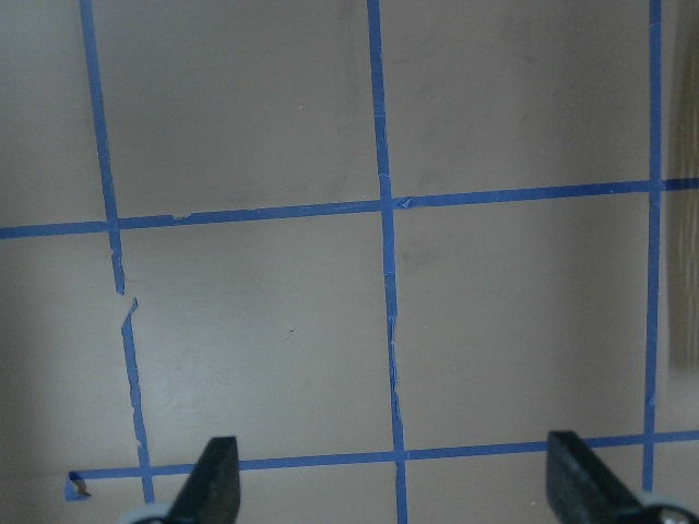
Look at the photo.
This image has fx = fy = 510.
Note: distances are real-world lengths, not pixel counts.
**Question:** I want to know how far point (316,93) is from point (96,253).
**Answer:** about 243 mm

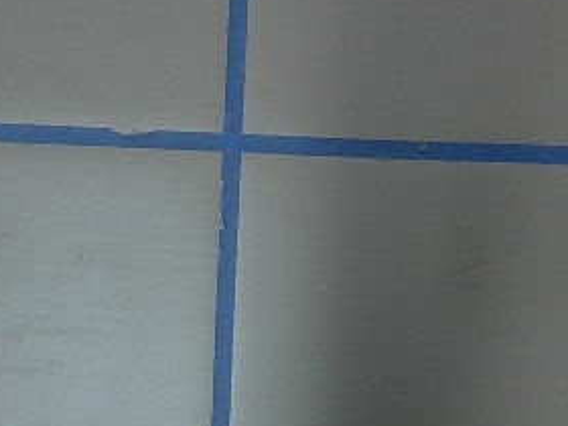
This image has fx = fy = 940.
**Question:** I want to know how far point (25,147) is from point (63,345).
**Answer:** about 109 mm

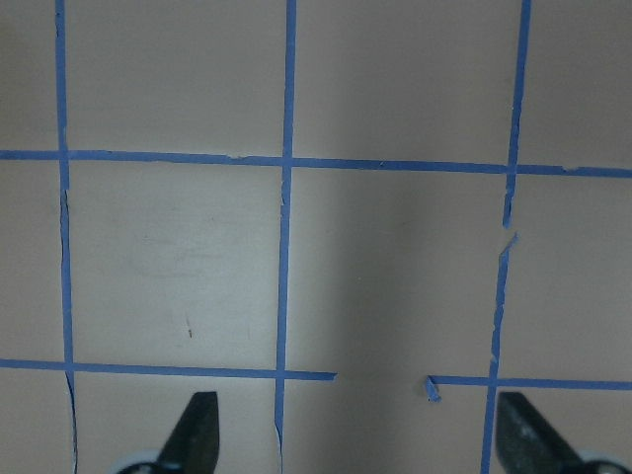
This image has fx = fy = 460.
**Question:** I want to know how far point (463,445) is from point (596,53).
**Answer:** about 451 mm

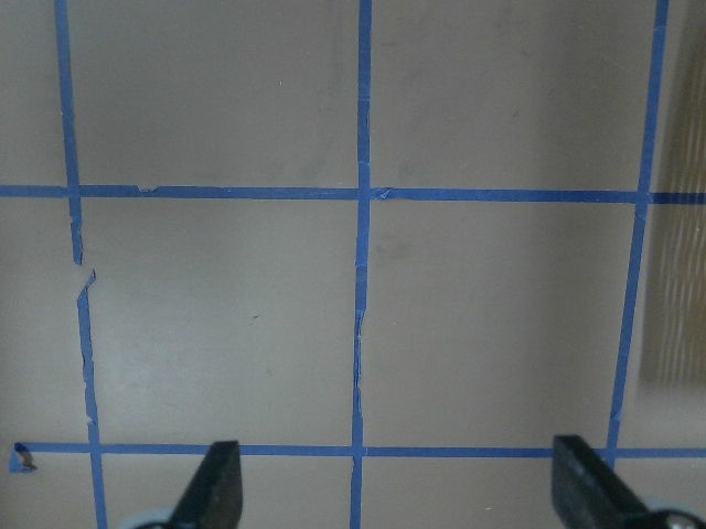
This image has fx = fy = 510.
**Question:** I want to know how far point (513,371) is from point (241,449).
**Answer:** about 261 mm

